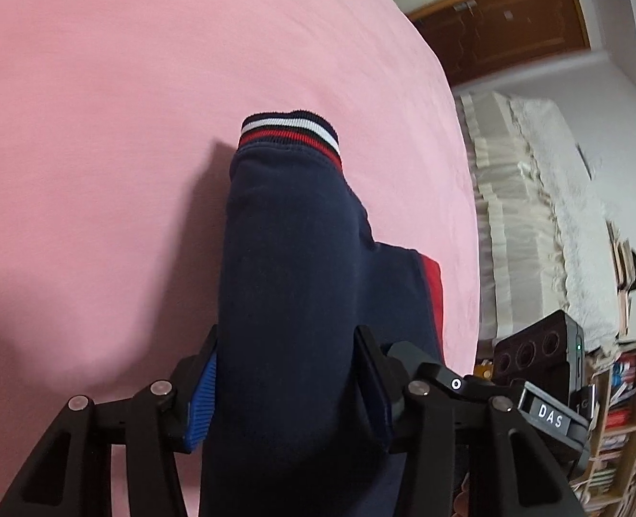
Prompt: Depth reading at pixel (135, 424)?
Response: 56 millimeters

Prompt: Find the distance between pixel (146, 470) and the camera.
Response: 44 millimeters

Prompt: How far into the scene is pixel (85, 443), counting from the camera?
Response: 45 millimeters

Prompt: What's the camera depth reading for pixel (115, 432)?
Response: 58 millimeters

Prompt: camera to pixel (149, 475) distance pls
Response: 43 millimeters

Prompt: Between pixel (135, 424) and pixel (115, 432), what's the distance?
Response: 12 millimeters

